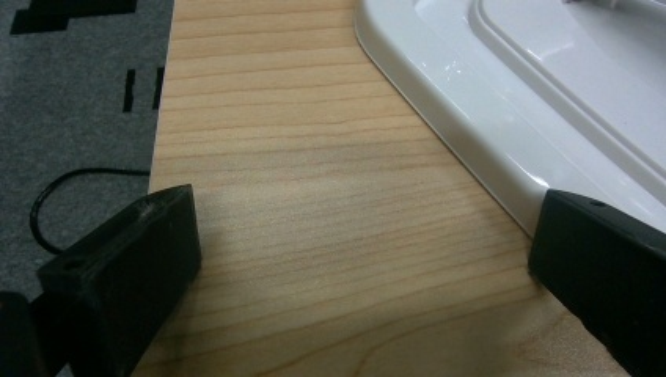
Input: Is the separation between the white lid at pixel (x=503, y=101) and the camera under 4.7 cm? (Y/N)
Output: N
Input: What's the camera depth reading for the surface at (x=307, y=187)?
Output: 10.9 cm
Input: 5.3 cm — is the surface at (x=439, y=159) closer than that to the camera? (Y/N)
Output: N
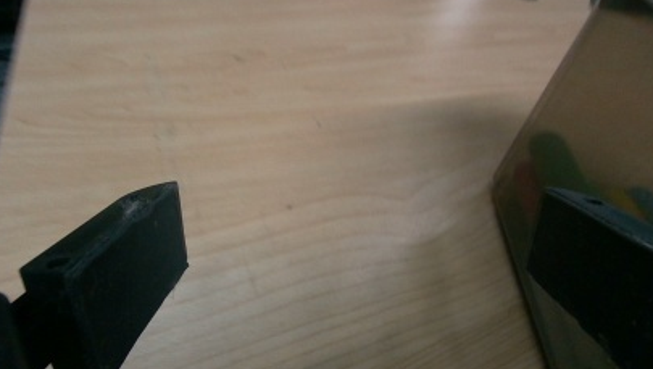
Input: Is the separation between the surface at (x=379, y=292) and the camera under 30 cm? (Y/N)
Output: Y
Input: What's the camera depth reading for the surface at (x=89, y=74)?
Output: 23.2 cm
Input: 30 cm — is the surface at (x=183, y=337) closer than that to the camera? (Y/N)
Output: Y
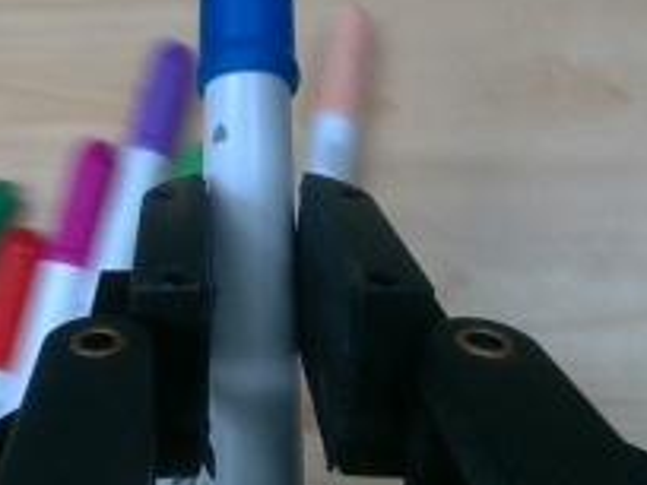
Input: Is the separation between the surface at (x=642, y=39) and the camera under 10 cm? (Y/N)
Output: N
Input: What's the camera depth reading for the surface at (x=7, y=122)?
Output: 24.6 cm
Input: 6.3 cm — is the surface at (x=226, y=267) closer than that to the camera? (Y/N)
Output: N
